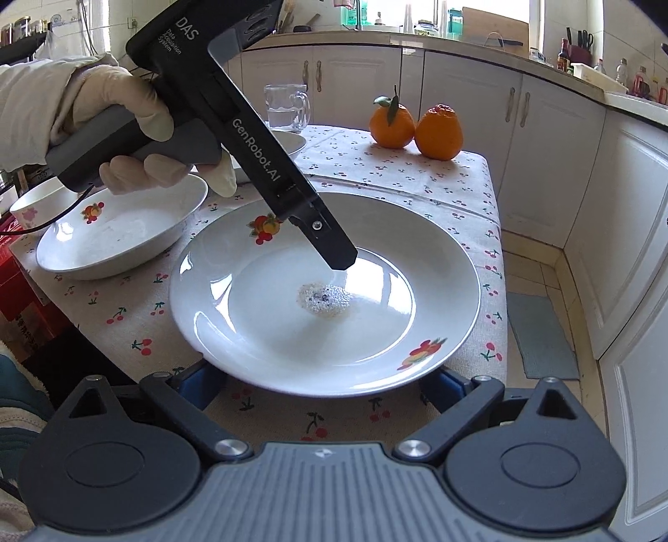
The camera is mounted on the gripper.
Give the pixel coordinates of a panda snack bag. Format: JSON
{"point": null}

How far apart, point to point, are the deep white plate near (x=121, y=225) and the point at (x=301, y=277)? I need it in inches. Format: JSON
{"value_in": 8.2}

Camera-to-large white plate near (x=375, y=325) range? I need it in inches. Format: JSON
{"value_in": 6.7}

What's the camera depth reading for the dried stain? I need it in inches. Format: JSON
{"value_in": 7.4}

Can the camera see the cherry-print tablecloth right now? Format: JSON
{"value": true}

